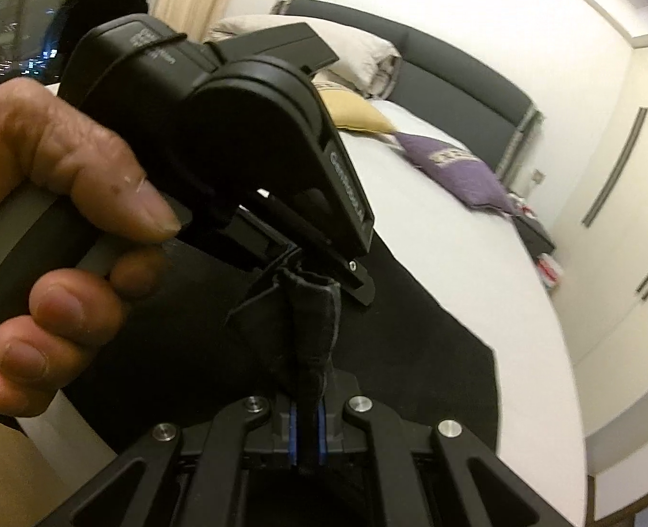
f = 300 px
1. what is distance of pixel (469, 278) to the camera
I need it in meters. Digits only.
0.444
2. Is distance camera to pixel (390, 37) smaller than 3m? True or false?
true
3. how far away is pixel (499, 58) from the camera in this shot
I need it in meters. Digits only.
1.303
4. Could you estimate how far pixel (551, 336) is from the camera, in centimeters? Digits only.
43.8
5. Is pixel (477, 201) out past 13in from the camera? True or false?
true
